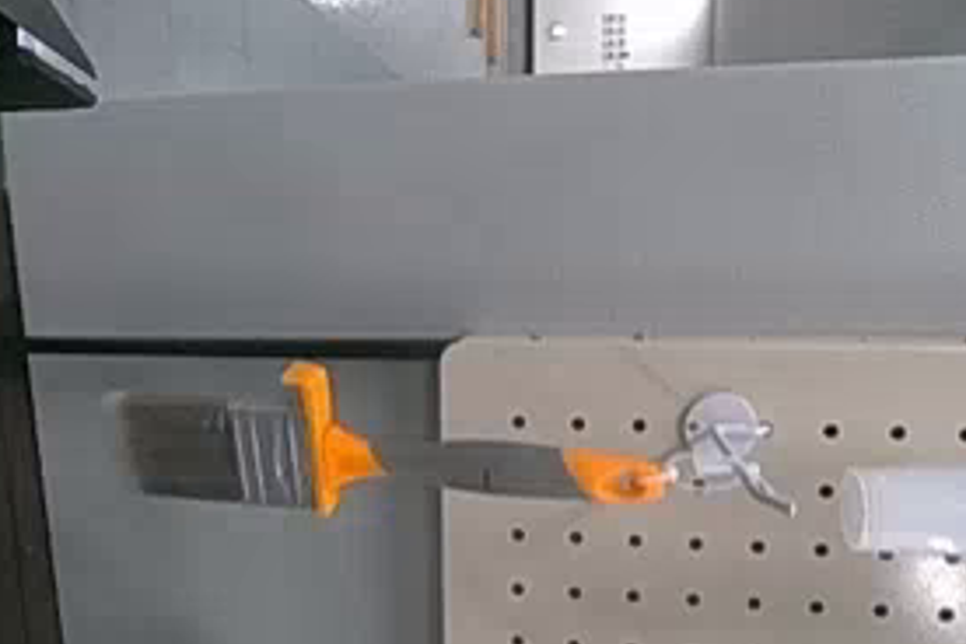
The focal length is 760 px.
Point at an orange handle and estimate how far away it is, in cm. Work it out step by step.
Location: (621, 481)
Endpoints: (573, 473), (666, 486)
Span in pixels = √((666 - 573)² + (486 - 473)²) = 94 px
Actual span ≈ 3.8 cm
Distance = focal length · actual span / span in pixels = 760 · 3.8 / 94 = 30.7 cm
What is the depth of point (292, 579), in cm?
44.7
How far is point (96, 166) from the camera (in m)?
0.42
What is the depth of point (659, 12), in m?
1.60
